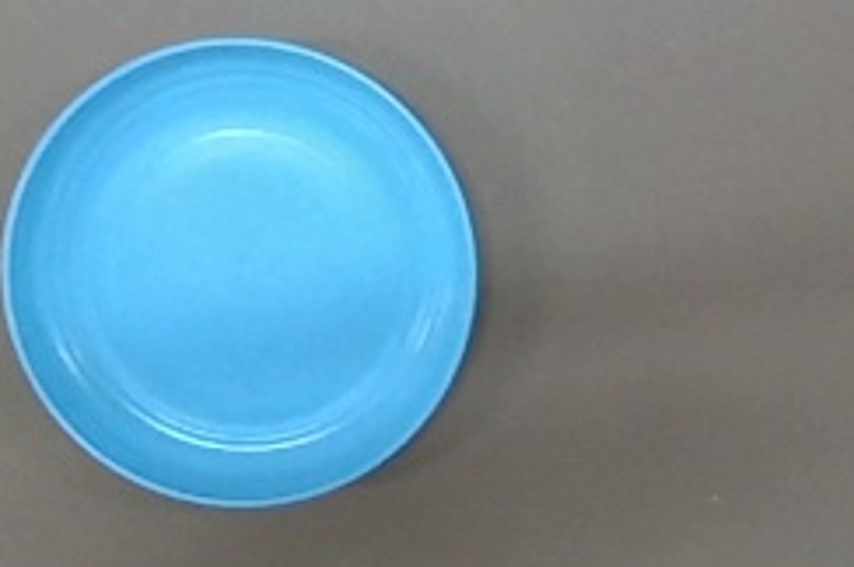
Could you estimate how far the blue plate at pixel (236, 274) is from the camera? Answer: approx. 58.3 centimeters
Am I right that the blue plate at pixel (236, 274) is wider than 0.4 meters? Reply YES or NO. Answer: NO
